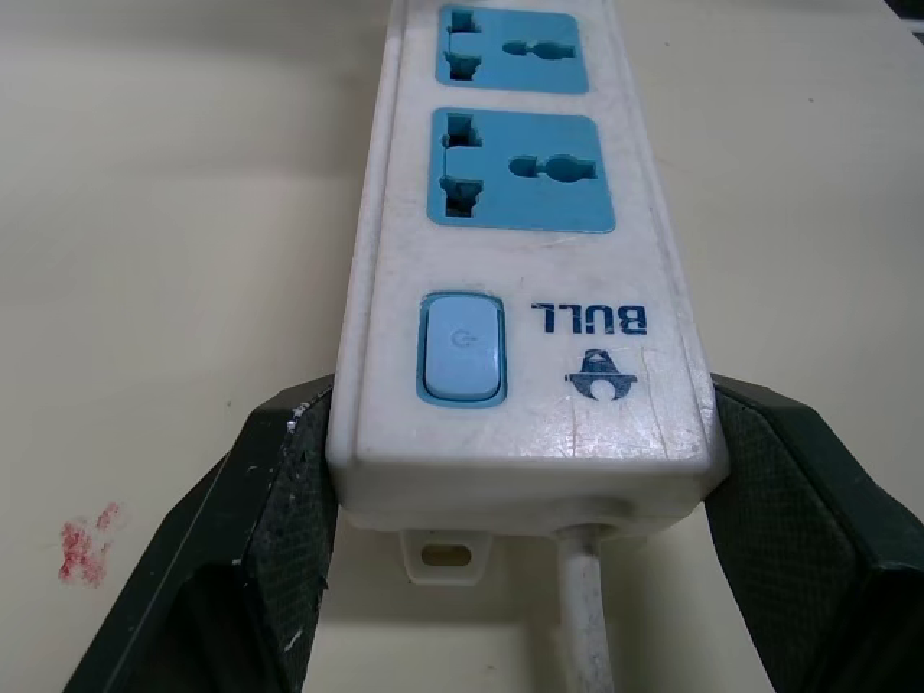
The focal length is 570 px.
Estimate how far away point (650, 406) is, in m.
0.081
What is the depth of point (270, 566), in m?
0.063
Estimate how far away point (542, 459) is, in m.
0.076
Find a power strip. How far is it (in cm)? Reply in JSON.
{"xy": [524, 389], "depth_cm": 8.1}
